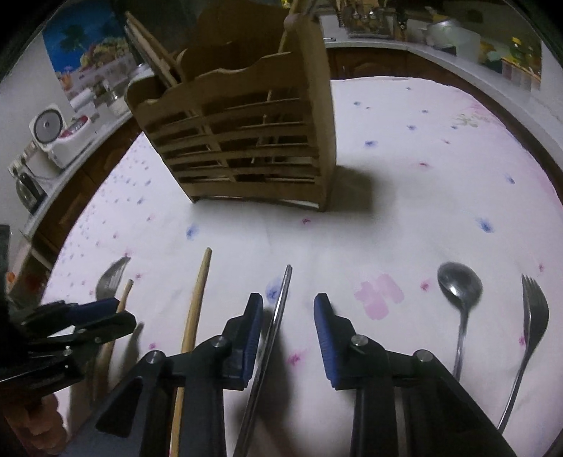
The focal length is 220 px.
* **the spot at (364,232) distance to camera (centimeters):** 14.6
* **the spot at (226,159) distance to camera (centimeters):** 15.8
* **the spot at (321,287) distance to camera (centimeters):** 13.0
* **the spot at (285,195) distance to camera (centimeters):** 17.1
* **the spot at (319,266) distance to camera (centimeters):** 13.9
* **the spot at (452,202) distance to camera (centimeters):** 14.1
